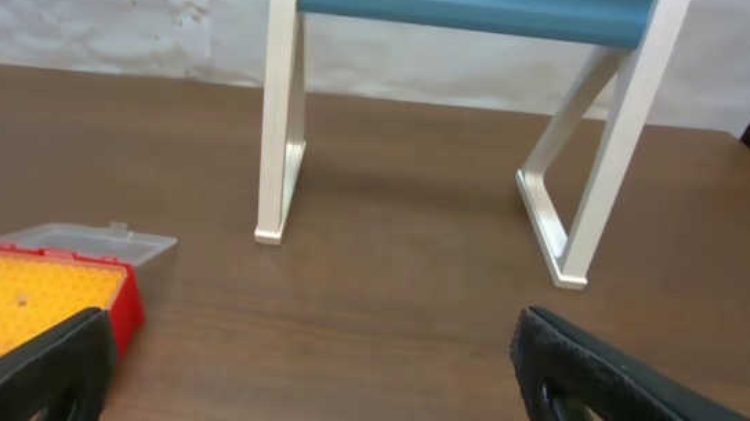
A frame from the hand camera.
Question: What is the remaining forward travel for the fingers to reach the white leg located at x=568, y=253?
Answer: Approx. 0.26 m.

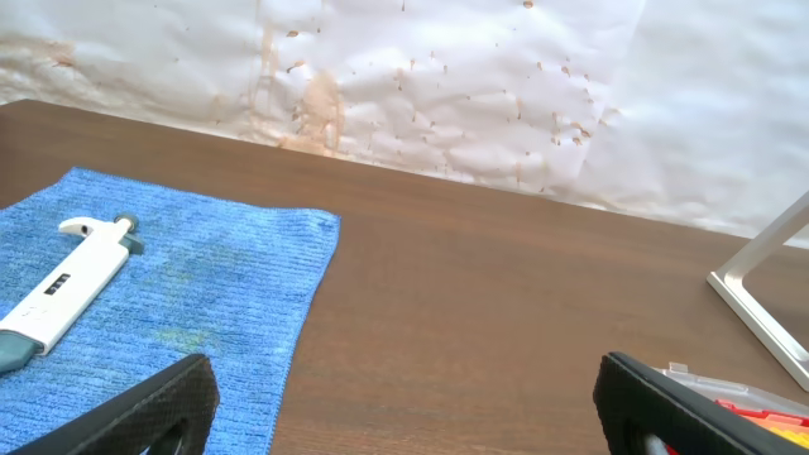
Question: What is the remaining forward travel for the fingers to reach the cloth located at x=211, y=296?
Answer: Approx. 0.19 m.

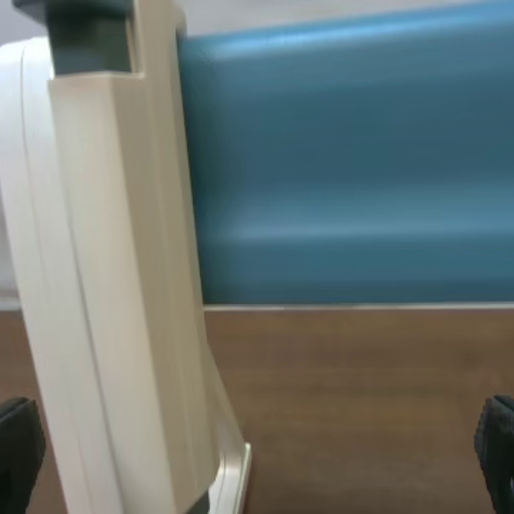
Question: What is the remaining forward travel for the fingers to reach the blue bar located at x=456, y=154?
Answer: Approx. 0.05 m.

